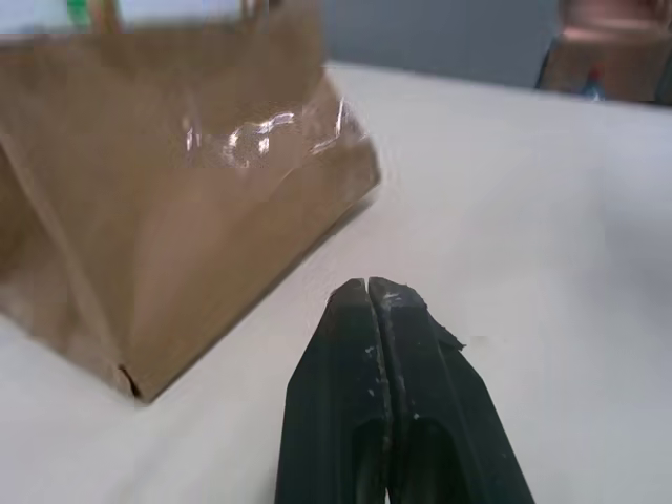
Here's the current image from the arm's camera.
**Question:** If you stretched a string from the surface at (x=286, y=308) straight to the surface at (x=293, y=279), how long would it be in cm?
**Answer:** 2.3

**Question:** How much more distant from the viewpoint is the surface at (x=286, y=308) than the surface at (x=134, y=137) in cm?
**Answer:** 5.4

**Question:** Is the surface at (x=198, y=104) or the surface at (x=63, y=298) the nearer one?
**Answer:** surface at (x=63, y=298)

**Question:** How long would a straight line from the surface at (x=63, y=298) to the surface at (x=297, y=98) be in cm?
**Answer:** 15.5

**Question:** From this vantage point, how far off is the surface at (x=277, y=261) in cm?
**Answer:** 22.2

**Question:** What's the camera depth reading for the surface at (x=297, y=98) in cm?
**Answer:** 23.5

